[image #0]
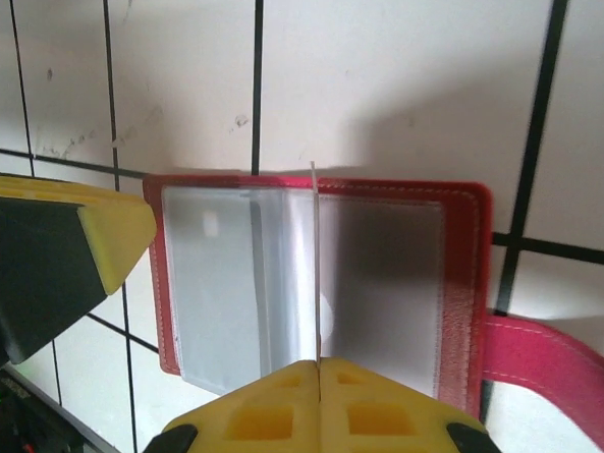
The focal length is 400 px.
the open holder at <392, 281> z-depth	13.3 cm
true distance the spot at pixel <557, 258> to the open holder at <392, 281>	4.8 cm
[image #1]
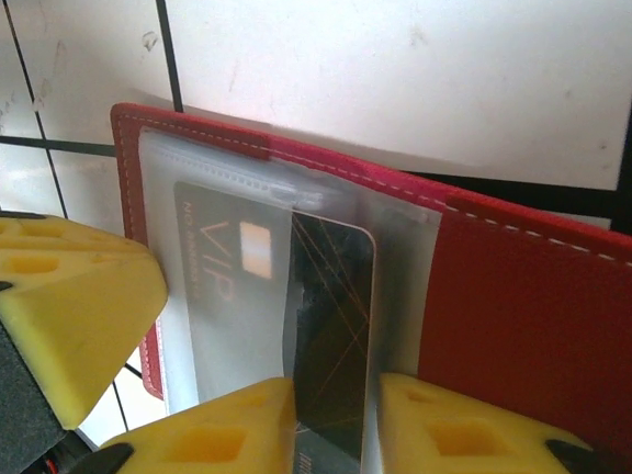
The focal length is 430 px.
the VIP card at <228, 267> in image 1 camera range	10.2 cm
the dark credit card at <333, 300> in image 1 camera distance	8.1 cm
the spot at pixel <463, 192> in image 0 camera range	11.5 cm
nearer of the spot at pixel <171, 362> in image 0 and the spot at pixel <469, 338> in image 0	the spot at pixel <469, 338> in image 0
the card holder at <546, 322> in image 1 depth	6.2 cm
